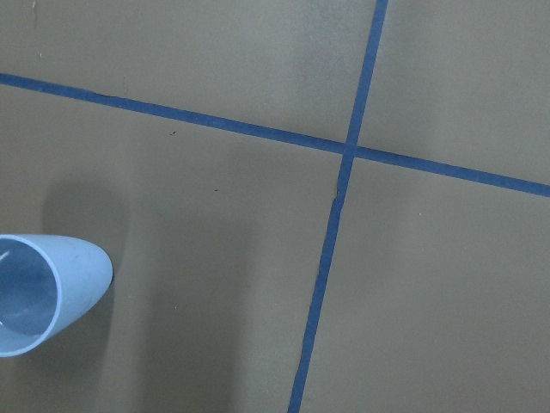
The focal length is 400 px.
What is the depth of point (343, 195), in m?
0.36
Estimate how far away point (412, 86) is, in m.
0.35
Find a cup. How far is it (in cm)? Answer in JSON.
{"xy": [62, 270], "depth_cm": 26.6}
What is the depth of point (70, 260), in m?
0.28
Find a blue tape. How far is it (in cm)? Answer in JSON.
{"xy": [48, 88], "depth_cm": 36.4}
